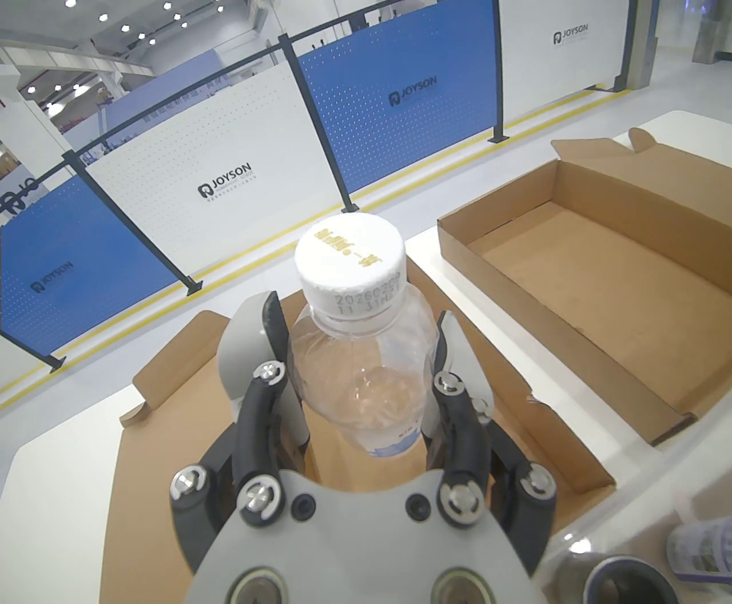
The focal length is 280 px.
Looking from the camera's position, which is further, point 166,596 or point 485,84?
point 485,84

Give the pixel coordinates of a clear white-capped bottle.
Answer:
(349, 252)

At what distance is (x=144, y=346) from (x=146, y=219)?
0.94 m

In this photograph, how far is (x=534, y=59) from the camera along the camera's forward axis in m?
1.99

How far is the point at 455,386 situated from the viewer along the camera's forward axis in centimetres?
9.2

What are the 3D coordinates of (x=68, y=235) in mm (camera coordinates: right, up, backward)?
(-2049, 545, -1775)

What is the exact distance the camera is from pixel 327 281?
0.08 m

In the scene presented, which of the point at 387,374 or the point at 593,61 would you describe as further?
the point at 593,61

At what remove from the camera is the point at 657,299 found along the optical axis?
277mm

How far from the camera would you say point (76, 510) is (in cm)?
33.3

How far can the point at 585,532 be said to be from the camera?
18.8 centimetres

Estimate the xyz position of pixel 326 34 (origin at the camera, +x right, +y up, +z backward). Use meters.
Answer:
(-0.224, 1.804, -1.660)

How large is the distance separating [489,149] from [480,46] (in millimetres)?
714

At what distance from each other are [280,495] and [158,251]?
8.488 ft

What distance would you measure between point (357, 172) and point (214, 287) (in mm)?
1501

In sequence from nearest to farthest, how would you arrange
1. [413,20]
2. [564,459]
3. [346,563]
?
[346,563] → [564,459] → [413,20]

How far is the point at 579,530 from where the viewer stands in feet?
0.62

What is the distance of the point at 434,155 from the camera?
233.1cm
